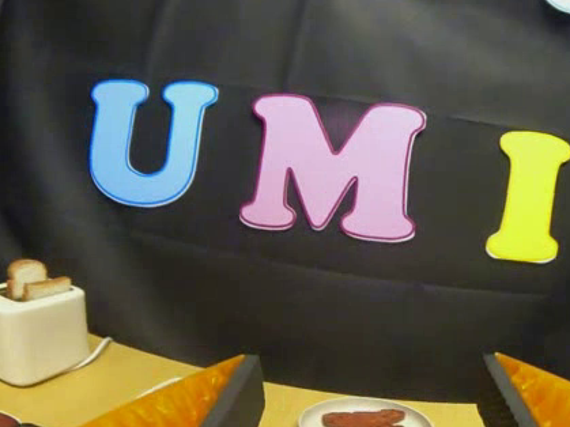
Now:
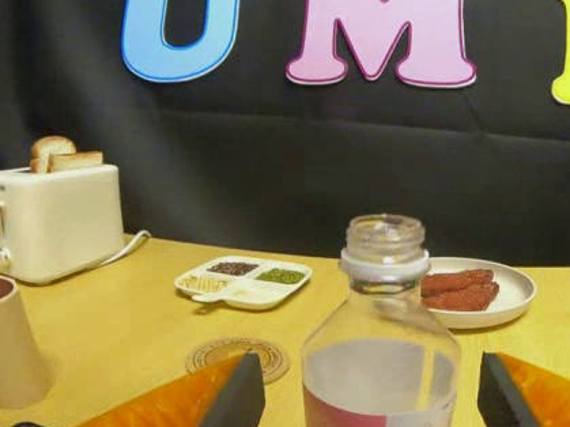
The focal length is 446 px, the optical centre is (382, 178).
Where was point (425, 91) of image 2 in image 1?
[366, 244]
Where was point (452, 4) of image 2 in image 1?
[399, 161]
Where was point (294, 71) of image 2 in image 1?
[247, 215]
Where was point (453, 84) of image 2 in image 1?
[393, 240]
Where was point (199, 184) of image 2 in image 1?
[156, 302]
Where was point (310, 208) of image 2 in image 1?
[256, 335]
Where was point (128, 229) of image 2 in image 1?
[94, 336]
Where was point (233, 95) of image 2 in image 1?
[191, 225]
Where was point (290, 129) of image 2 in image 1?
[241, 264]
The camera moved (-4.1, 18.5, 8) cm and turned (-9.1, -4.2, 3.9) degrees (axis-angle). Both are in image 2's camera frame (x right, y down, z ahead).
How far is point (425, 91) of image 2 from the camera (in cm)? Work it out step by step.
In image 1: (366, 244)
Lens distortion: too large to triangulate
Depth by eye ≈ 79.3 cm
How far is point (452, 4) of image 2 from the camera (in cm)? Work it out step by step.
In image 1: (399, 161)
Lens distortion: too large to triangulate
Depth by eye ≈ 77.5 cm
